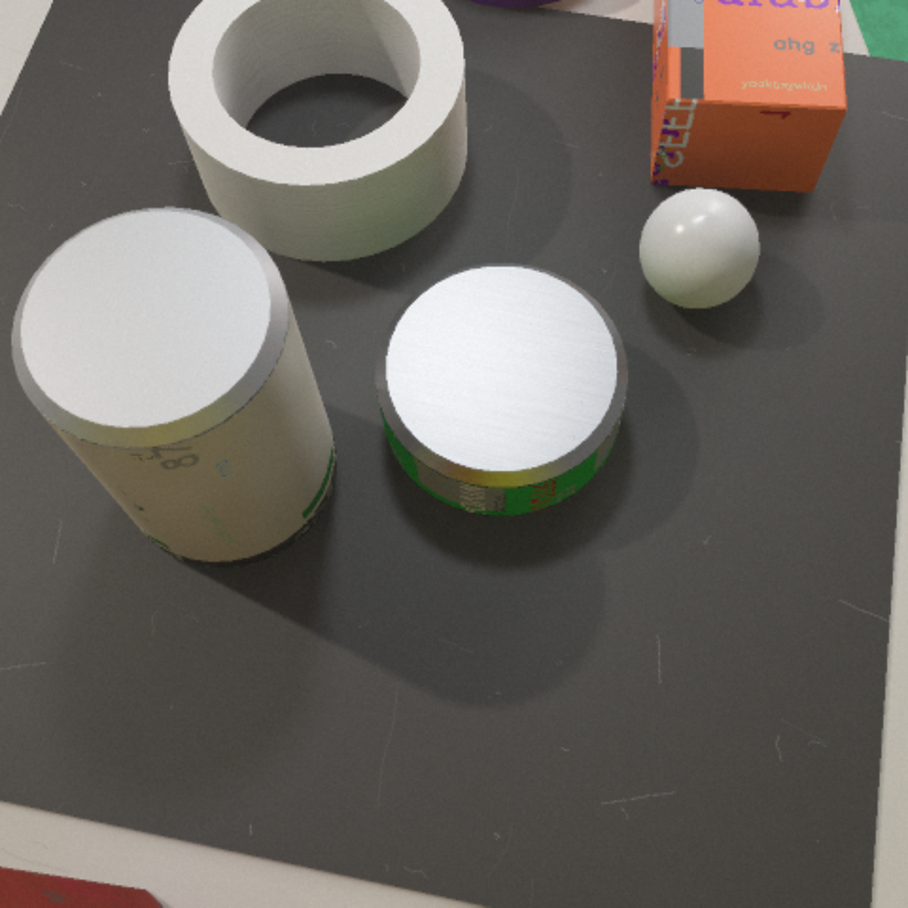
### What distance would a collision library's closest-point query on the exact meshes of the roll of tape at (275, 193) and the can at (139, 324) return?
approx. 53 millimeters

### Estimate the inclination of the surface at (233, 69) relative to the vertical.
approx. 0 deg

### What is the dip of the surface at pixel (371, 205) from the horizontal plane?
approx. 90 deg

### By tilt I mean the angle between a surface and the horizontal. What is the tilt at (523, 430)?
approx. 0 deg

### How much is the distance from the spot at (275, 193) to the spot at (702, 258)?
approx. 151 millimeters

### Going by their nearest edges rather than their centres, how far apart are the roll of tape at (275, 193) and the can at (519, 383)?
approx. 39 millimeters

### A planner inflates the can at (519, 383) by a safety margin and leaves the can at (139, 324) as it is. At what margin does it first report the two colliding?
approx. 18 millimeters

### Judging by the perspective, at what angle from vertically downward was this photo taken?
approx. 23 deg

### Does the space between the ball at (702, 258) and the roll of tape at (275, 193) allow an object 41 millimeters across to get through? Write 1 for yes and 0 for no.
1

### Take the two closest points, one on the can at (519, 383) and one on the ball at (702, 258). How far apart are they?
approx. 26 millimeters

